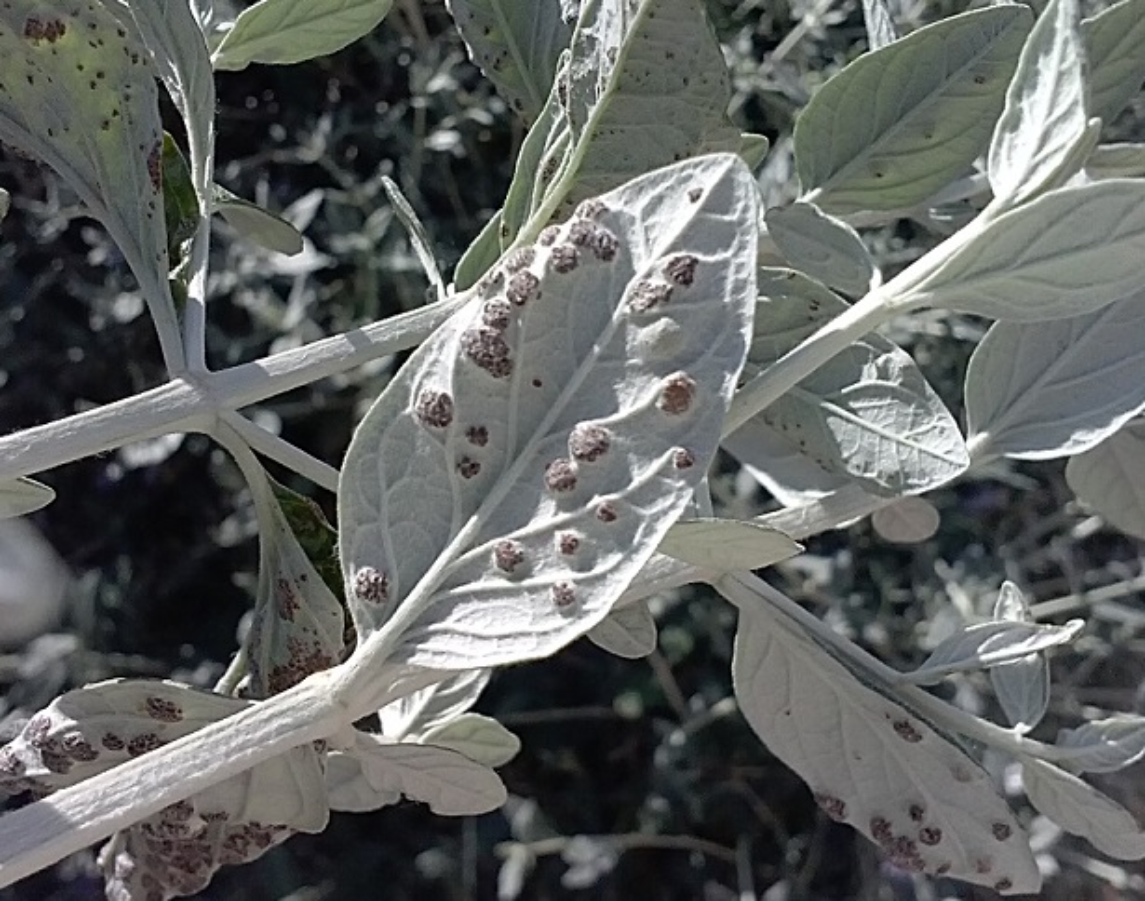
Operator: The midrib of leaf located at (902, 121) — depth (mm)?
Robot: 132
